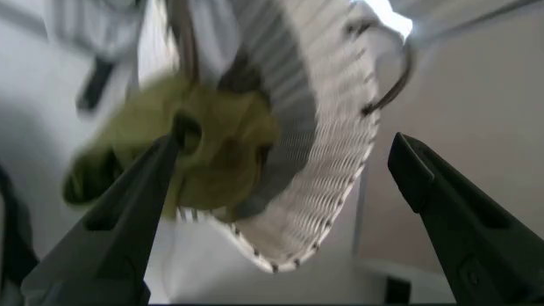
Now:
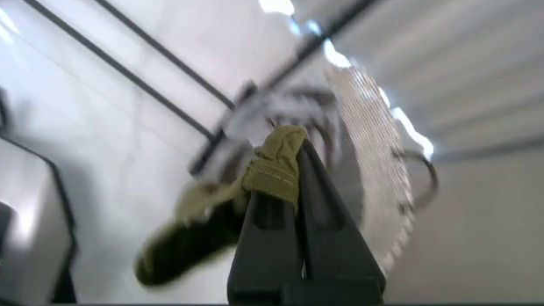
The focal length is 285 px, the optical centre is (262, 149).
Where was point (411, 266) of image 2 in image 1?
[386, 175]
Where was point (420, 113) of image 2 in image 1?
out of view
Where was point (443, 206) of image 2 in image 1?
[424, 99]
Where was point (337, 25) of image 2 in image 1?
out of view
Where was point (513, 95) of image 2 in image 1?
out of view
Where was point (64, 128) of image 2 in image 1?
out of view
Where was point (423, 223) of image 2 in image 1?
[400, 123]
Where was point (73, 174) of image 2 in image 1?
out of view
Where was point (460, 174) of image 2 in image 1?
[445, 56]
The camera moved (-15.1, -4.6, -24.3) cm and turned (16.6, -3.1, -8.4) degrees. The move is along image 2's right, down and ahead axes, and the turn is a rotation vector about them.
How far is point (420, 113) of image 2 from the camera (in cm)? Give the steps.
In image 1: out of view, so can't triangulate
Estimated depth ≈ 137.1 cm
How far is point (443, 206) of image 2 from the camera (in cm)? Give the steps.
In image 1: (424, 99)
Lens distortion: small
With the camera's turn undone = (424, 99) rotated by (-16.6, 3.1, 8.4) degrees = (445, 208)
Parallax in x = 445 - 443 = 2 px, too small to triangulate
Estimated depth ≈ 114.3 cm
